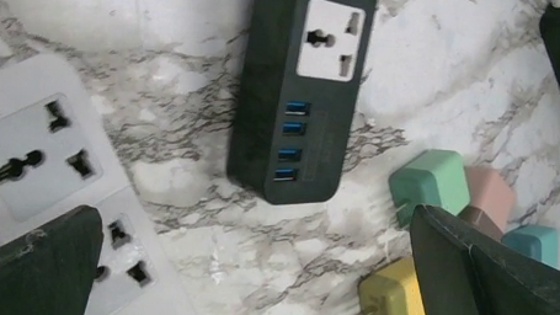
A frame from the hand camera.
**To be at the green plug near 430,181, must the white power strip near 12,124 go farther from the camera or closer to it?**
Farther

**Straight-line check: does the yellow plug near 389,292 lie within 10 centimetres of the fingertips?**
No

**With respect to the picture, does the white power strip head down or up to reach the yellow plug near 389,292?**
Down

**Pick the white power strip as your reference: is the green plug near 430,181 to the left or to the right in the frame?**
Right

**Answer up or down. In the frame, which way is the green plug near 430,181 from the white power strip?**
Down

